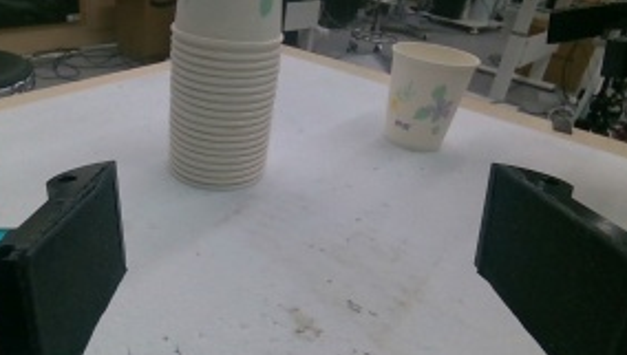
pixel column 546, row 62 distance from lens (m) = 3.18
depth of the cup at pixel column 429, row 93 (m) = 0.41
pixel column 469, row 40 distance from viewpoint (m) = 4.05
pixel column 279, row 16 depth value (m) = 0.30
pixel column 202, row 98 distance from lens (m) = 0.30
